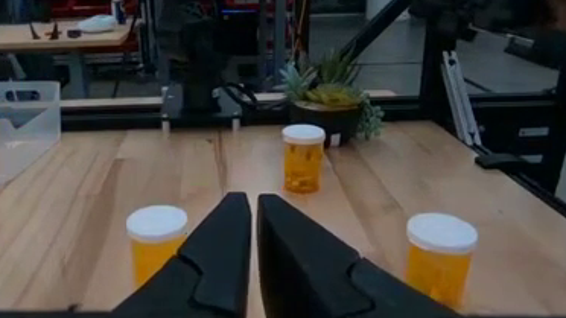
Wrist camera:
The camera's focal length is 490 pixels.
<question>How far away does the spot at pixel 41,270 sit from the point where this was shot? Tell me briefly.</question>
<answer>Along the camera's viewing axis, the spot at pixel 41,270 is 40.4 centimetres out.</answer>
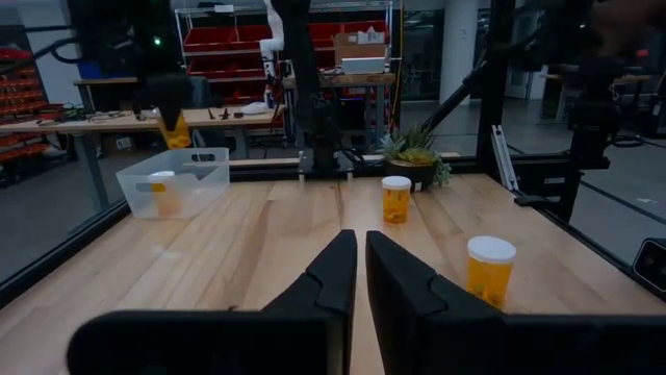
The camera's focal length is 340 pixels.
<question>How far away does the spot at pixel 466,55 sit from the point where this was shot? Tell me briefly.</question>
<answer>Along the camera's viewing axis, the spot at pixel 466,55 is 446.1 centimetres out.</answer>
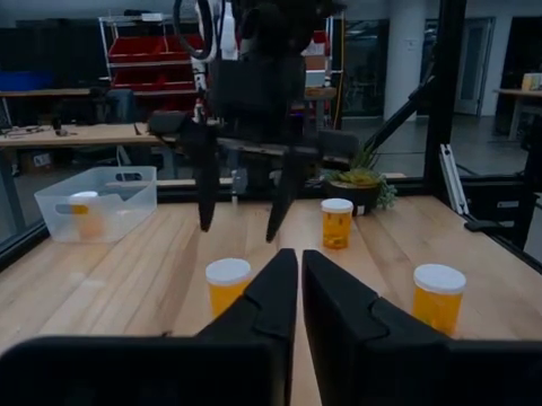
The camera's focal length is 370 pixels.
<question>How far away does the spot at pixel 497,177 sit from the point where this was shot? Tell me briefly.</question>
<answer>Along the camera's viewing axis, the spot at pixel 497,177 is 78.6 centimetres out.</answer>
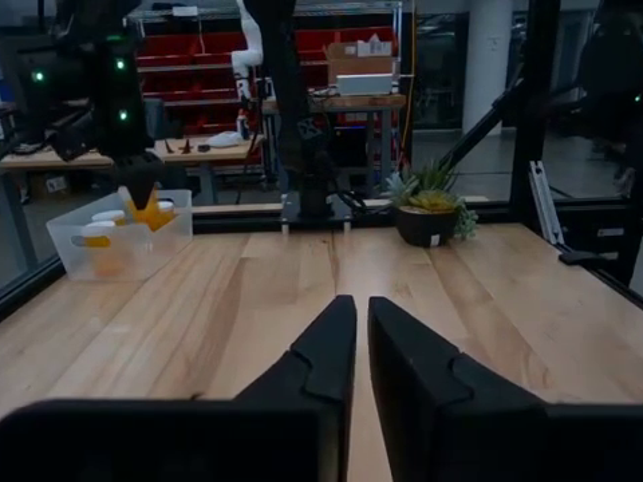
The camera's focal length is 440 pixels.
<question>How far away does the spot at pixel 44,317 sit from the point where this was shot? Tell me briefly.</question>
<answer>Along the camera's viewing axis, the spot at pixel 44,317 is 50.8 centimetres out.</answer>
